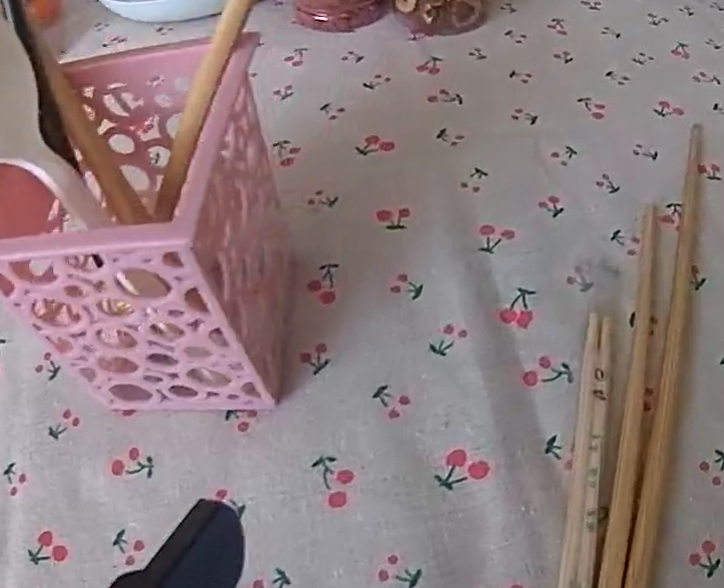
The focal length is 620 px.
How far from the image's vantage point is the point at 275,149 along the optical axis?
0.281 metres

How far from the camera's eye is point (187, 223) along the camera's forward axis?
4.96 inches

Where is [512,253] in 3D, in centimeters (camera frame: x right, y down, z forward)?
(5.8, -1.6, 23.5)

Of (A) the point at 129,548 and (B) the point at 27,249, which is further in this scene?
(A) the point at 129,548

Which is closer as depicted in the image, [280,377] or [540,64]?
[280,377]

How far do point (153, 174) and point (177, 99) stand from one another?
0.036 metres

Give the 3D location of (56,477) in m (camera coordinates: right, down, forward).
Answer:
(-0.116, 0.064, 0.202)

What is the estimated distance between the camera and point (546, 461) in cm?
18.5

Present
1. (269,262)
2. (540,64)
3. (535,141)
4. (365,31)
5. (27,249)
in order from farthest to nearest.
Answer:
(365,31) > (540,64) > (535,141) > (269,262) > (27,249)

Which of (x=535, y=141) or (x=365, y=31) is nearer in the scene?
(x=535, y=141)

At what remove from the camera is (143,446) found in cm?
20.6

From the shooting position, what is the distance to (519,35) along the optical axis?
1.052 feet

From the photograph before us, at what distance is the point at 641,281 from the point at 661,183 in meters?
0.061

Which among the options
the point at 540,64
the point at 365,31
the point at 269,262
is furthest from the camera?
the point at 365,31

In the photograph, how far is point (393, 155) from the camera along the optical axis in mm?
272

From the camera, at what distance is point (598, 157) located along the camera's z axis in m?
0.262

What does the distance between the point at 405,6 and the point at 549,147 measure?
0.416 feet

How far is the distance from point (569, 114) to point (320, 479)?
0.204 metres

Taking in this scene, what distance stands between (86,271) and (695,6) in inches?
15.42

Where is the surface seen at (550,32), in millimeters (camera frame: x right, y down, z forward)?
(101, -153, 322)

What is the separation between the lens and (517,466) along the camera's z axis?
185 mm

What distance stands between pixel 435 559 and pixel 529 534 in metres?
0.030

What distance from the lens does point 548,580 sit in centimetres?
16.3
